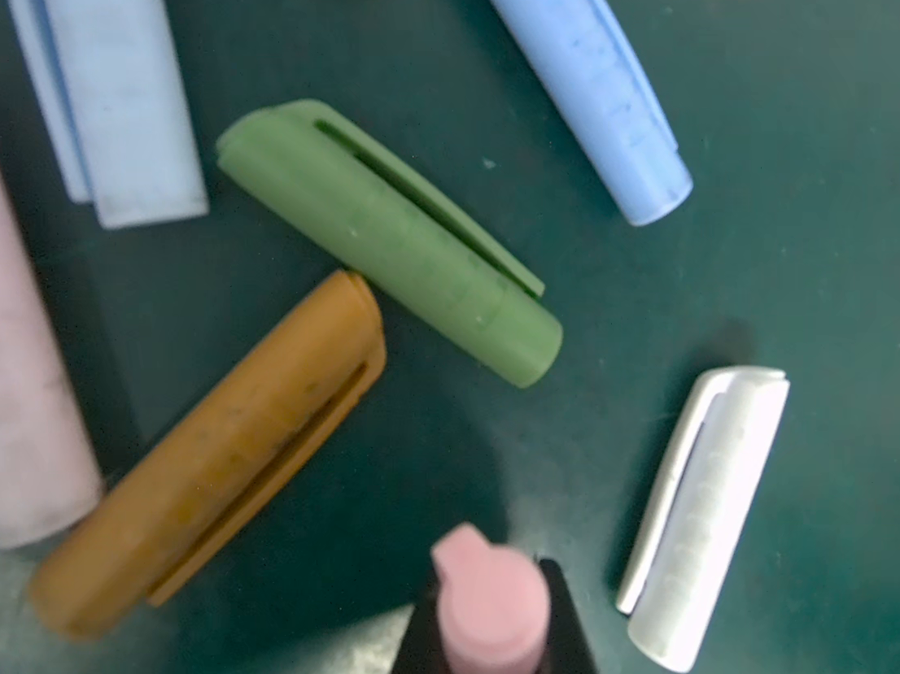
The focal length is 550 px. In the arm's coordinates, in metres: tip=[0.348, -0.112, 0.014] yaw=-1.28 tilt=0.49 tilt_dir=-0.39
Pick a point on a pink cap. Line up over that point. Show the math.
Pink cap: at (471, 619)
Where the gripper would land: (460, 576)
Offset right in the image ≈ -0.010 m (measured in the arm's xy plane; from this camera angle, the point appears right of the landing spot)
Offset up in the image ≈ 0.019 m (measured in the arm's xy plane; from this camera angle, the point appears below the landing spot)
Image right, in the arm's axes = (cos(yaw), sin(yaw)) = (cos(-1.28), sin(-1.28)) = (0.287, -0.958)
Image up, in the arm's axes = (-sin(yaw), cos(yaw)) = (0.958, 0.287)
Move = offset right × image right + offset up × image up = -0.010 × (0.287, -0.958) + 0.019 × (0.958, 0.287) = (0.015, 0.015) m
Goal = tip + move = (0.348, -0.112) + (0.015, 0.015) = (0.363, -0.097) m
Length of the move = √(0.015² + 0.015²) = 0.021 m
Lined up to begin with (within 0.02 m)? 0.021 ≥ 0.02, so no
